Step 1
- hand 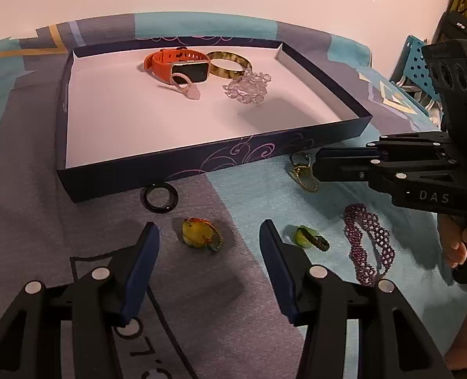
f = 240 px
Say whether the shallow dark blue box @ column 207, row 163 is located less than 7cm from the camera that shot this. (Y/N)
N.
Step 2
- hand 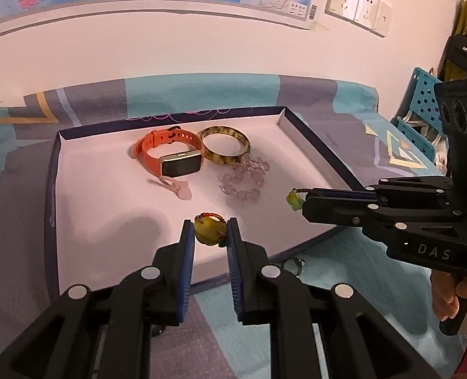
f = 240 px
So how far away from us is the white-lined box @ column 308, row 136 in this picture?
~30.1cm.
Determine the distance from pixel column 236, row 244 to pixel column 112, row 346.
~6.5cm.
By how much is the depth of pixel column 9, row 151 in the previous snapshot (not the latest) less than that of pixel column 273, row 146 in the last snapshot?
17.5cm.
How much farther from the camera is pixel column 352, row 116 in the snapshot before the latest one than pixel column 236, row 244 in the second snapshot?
15.5cm.
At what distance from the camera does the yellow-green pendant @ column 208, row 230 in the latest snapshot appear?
~12.7cm.
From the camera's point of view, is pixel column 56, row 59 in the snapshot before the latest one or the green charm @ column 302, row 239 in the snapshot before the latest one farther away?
Pixel column 56, row 59 in the snapshot before the latest one.
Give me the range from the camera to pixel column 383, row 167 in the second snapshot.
~33.6cm.
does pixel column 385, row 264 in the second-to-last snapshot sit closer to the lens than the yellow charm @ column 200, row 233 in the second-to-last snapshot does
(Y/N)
N.
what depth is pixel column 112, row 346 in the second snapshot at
~4.8cm.
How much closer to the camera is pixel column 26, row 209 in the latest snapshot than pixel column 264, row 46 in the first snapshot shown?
14.5cm.
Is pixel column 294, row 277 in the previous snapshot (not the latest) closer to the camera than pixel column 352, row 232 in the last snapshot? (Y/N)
Y.
